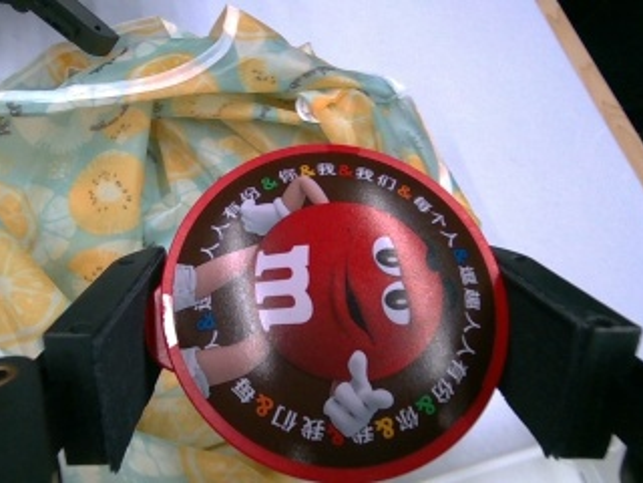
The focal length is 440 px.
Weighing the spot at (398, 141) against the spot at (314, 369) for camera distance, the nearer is the spot at (314, 369).
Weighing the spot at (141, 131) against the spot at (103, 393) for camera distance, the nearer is the spot at (103, 393).
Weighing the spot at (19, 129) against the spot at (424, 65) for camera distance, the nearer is the spot at (19, 129).
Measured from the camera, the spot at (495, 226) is 33 cm away.
